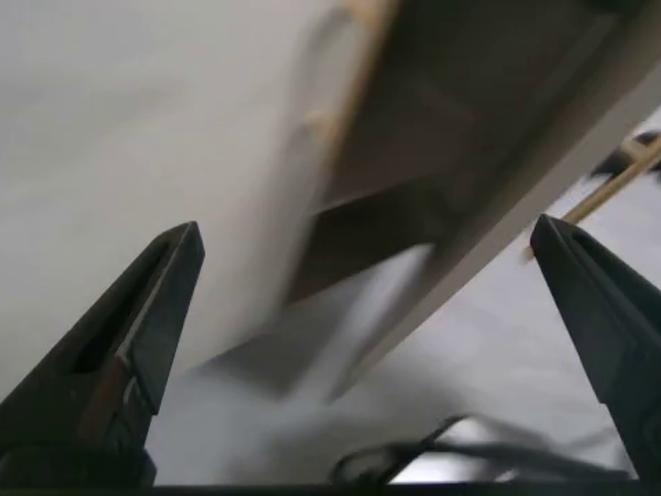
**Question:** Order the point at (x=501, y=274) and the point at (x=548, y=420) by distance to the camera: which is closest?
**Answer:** point at (x=548, y=420)

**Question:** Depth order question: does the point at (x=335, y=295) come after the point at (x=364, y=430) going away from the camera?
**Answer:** Yes

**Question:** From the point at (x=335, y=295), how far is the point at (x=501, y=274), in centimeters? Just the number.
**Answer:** 44.4

